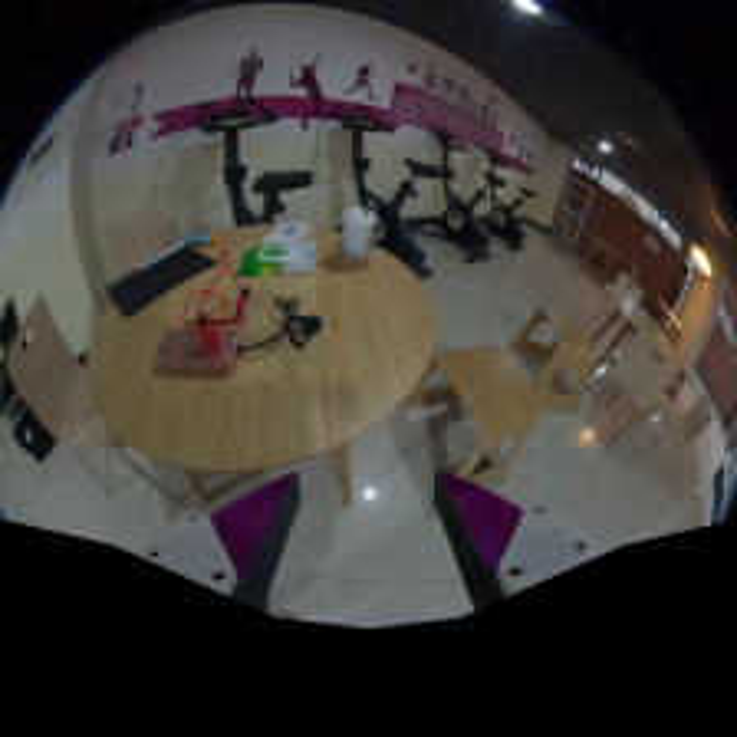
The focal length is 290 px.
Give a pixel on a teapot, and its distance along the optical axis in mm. Can't see any teapot
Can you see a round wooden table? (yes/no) Yes
